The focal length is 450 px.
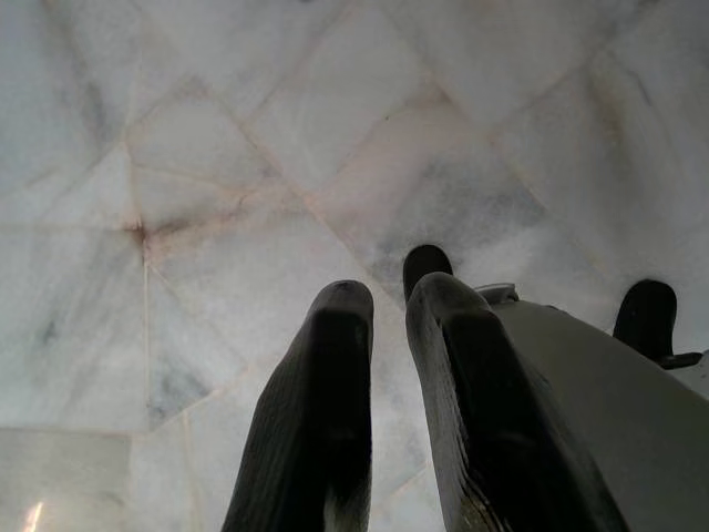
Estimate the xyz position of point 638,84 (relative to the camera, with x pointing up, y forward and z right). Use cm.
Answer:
(24.8, 61.5, 38.9)

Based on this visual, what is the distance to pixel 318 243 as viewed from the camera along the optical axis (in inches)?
25.91

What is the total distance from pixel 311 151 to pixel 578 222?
0.39 m

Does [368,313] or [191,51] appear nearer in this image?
[368,313]

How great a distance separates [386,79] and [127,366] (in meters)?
0.58

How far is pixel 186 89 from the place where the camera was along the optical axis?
0.66 meters

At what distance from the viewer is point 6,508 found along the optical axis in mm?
725

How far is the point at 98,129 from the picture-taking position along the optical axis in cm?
67.6

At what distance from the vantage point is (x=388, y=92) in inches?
25.07

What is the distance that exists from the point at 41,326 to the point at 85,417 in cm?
16.0

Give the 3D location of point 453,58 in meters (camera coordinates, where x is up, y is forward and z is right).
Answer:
(0.290, 0.628, 0.135)

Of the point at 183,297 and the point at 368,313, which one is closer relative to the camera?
the point at 368,313

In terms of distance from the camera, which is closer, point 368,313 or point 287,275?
point 368,313

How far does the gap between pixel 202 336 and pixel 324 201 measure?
0.28m

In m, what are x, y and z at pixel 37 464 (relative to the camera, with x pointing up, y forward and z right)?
(-0.324, 0.717, -0.516)

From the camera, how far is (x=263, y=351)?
2.219 ft

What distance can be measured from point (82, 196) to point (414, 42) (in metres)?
0.55

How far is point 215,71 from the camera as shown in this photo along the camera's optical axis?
0.66 meters

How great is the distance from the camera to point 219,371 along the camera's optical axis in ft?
2.25

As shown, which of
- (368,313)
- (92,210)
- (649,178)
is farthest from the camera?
(92,210)

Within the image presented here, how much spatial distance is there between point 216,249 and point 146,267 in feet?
0.38

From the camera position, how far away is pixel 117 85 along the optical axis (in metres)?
0.67

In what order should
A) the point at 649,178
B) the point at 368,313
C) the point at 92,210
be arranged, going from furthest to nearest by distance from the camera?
1. the point at 92,210
2. the point at 649,178
3. the point at 368,313
